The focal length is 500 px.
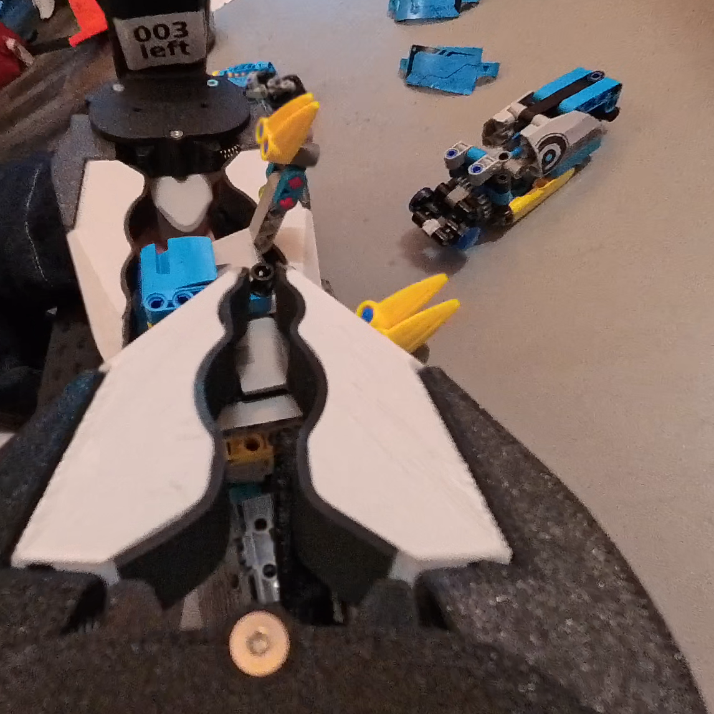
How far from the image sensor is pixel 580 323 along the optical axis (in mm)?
259

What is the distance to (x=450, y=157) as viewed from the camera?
25.7 centimetres

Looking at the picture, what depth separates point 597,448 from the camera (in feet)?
0.783

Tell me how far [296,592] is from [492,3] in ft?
1.267

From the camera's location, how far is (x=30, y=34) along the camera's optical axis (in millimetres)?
2628

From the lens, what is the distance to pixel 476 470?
3.19 inches

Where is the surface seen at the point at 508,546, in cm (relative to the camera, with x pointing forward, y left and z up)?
(7.1, -1.8, -2.4)

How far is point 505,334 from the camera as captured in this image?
26.9 centimetres

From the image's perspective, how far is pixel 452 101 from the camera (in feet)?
1.096

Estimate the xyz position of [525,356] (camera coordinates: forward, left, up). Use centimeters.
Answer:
(26.2, -7.7, 0.2)

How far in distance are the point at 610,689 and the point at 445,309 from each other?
0.084 metres

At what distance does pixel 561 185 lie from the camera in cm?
28.4

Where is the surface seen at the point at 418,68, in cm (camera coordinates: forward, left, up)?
(34.1, -3.8, 19.7)

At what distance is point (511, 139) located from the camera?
273 millimetres
